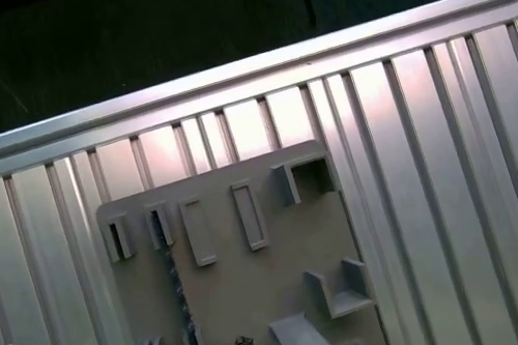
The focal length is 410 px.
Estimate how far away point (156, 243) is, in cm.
33.3
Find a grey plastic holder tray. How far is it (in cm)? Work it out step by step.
Pixel: (256, 231)
Opposite edges: (137, 343), (365, 273)
Size in the image = sqrt((365 - 137)**2 + (343 - 273)**2) = 239 px
True size ~ 19.9 cm
Depth = focal length * true size / size in the image = 410 * 19.9 / 239 = 34.1 cm
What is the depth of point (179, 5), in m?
1.160
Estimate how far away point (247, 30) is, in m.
1.152
